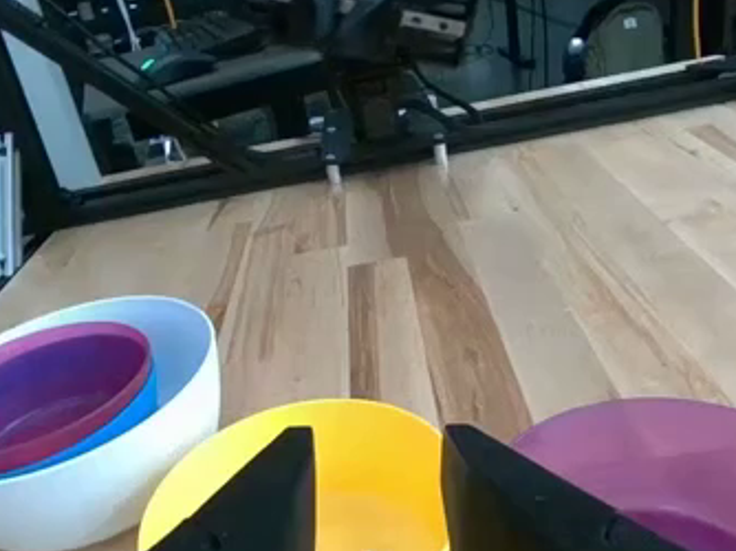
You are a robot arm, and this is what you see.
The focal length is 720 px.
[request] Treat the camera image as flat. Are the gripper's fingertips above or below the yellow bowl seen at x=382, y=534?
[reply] above
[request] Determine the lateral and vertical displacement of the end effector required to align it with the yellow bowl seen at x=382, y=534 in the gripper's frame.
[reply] 1.5cm right, 12.2cm down
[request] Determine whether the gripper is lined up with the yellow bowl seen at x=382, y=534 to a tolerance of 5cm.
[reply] no
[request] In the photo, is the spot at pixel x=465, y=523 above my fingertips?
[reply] no
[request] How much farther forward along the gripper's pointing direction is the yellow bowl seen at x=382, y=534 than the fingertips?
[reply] about 14.5cm
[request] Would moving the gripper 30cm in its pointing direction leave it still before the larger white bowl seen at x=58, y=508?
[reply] no
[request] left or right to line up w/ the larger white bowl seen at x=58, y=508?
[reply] left
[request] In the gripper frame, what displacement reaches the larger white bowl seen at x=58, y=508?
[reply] 11.9cm left, 11.7cm down, 15.5cm forward
